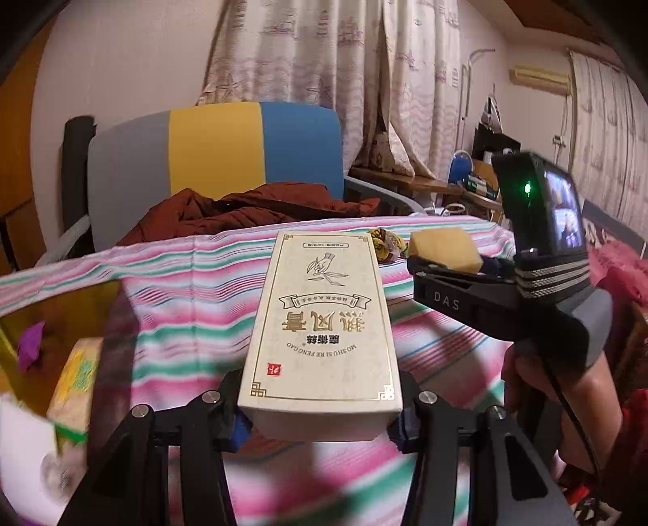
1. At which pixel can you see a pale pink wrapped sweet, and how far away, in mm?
I can't spot any pale pink wrapped sweet.
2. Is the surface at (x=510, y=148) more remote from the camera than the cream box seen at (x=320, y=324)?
Yes.
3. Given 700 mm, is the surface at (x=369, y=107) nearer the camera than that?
No.
